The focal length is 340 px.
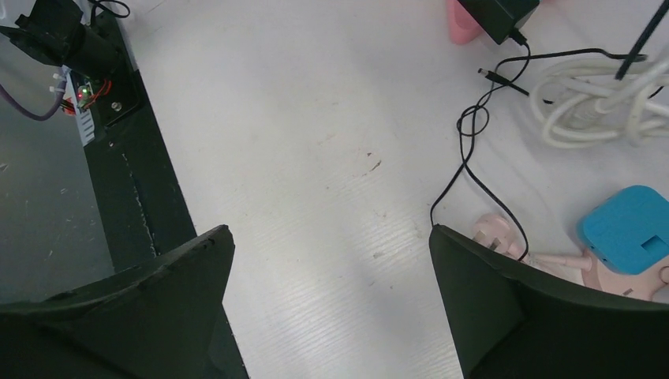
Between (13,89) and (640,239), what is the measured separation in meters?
0.864

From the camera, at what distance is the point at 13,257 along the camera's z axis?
49.3cm

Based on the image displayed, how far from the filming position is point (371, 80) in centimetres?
40.4

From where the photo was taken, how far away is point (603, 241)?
275 millimetres

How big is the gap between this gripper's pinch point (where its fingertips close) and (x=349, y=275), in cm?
22.8

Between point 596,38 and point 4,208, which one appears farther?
point 4,208

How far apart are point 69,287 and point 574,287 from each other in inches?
22.50

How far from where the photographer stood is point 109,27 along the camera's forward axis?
535mm

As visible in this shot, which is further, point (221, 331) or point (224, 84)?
point (224, 84)

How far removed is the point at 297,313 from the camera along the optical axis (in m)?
0.372

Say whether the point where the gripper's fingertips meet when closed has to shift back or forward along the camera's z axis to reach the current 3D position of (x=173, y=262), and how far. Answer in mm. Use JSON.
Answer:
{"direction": "back", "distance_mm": 51}

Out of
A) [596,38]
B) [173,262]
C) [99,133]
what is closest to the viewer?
[173,262]

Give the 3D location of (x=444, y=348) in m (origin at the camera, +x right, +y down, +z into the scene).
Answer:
(0.106, 0.152, 0.329)

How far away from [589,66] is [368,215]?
0.249 m

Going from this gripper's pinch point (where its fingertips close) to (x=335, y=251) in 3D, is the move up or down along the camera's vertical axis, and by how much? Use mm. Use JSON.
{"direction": "down", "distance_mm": 47}

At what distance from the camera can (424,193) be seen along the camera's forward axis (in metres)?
0.363

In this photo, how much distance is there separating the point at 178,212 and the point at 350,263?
234mm

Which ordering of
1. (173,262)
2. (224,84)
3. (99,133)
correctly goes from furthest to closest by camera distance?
(99,133), (224,84), (173,262)

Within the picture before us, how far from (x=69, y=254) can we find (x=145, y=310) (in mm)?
508

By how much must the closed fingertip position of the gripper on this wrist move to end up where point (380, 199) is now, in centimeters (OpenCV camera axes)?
(5.1, -1.0, 22.4)

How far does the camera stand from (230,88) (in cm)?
45.3

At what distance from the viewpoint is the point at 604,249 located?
273 millimetres

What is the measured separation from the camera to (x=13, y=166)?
1.738 feet

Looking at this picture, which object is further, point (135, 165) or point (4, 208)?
point (4, 208)

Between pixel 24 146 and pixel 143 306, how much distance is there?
0.643 m

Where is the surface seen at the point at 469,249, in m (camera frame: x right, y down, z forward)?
(0.043, 0.018, 0.109)

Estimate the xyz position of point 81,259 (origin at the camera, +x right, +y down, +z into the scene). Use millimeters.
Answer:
(-346, 91, 461)
